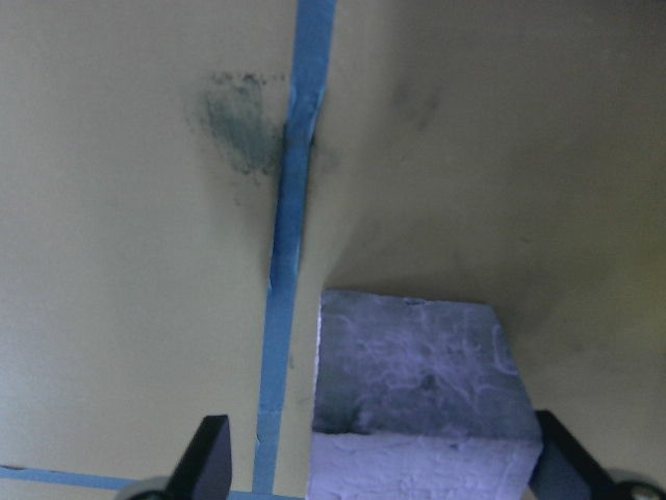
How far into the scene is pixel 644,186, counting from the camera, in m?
Somewhere near 0.151 m.

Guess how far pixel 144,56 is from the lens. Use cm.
Approximately 13.3 cm.

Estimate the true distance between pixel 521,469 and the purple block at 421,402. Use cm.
approx 3.2 cm

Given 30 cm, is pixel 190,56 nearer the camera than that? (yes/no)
yes

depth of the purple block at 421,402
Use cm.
Depth: 13.0 cm.

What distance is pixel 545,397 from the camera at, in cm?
Estimated at 19.7 cm.

